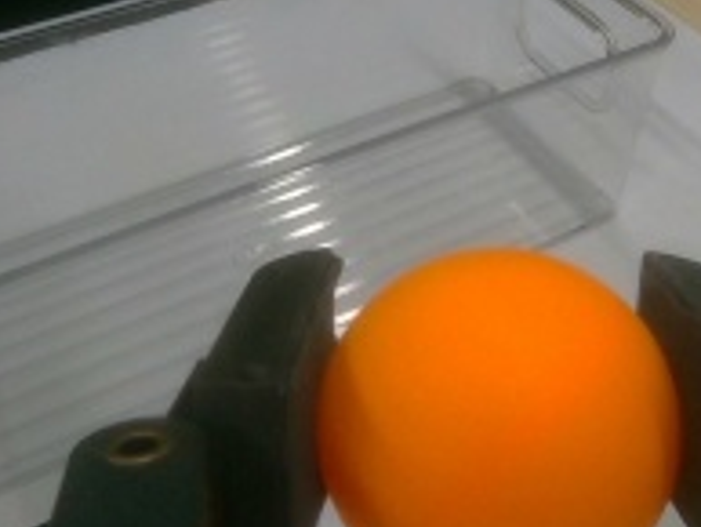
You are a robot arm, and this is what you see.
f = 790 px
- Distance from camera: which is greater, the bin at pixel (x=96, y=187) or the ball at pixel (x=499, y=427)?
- the bin
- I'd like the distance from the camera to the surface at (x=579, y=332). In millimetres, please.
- around 71 mm
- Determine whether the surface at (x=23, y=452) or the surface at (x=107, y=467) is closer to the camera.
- the surface at (x=107, y=467)
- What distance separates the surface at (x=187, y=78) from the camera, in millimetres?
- around 271 mm
